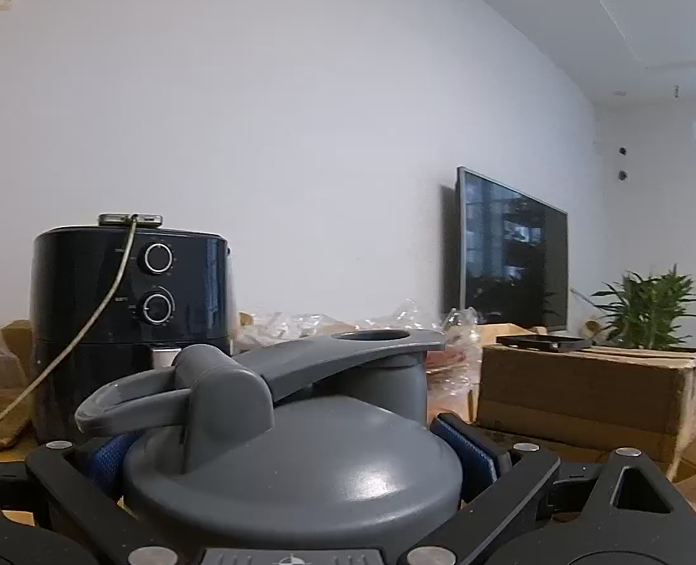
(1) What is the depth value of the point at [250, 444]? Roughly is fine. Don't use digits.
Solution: Nine centimetres.
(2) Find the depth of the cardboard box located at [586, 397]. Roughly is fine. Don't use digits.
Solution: Forty centimetres.
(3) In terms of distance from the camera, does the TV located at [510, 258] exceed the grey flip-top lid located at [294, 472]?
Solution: Yep.
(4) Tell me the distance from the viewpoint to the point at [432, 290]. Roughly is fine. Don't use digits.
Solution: One hundred fifty-six centimetres.
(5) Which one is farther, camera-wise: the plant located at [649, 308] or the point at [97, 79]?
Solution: The plant located at [649, 308].
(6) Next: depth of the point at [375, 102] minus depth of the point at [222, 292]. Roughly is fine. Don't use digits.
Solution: Seventy-nine centimetres.
